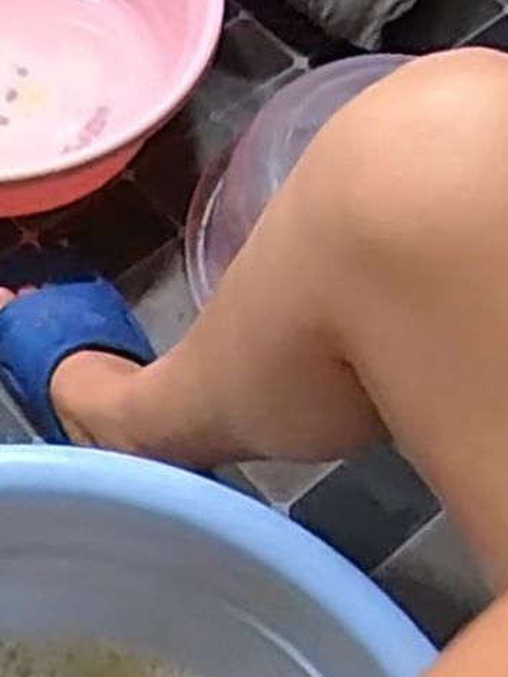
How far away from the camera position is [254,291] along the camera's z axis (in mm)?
453

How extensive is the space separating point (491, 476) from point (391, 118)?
137mm

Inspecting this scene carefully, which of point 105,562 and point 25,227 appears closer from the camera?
point 105,562

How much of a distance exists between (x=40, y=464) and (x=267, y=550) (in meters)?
0.13

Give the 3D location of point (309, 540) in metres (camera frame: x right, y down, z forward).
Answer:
(0.028, 0.103, 0.565)

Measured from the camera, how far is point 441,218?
0.38m

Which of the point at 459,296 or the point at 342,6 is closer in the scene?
the point at 459,296

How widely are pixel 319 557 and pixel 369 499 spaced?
0.21 metres

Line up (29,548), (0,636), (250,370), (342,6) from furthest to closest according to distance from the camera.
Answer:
(342,6), (0,636), (29,548), (250,370)

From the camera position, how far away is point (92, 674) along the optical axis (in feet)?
2.25

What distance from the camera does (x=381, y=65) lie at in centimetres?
85.1

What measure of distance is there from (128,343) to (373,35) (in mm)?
372

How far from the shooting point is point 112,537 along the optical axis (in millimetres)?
606

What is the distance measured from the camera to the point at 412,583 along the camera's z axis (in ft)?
2.55

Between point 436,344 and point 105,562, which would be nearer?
point 436,344

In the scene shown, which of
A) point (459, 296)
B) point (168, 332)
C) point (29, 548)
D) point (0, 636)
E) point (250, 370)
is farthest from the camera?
point (168, 332)

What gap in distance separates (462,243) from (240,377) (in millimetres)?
153

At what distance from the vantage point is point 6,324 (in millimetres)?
782

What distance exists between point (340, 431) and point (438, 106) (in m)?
0.17

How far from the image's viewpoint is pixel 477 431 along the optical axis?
409mm

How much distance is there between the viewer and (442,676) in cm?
36.5

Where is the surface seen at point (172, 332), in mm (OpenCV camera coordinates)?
(-64, -5, 869)

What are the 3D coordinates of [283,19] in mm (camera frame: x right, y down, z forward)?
(26, -290, 999)
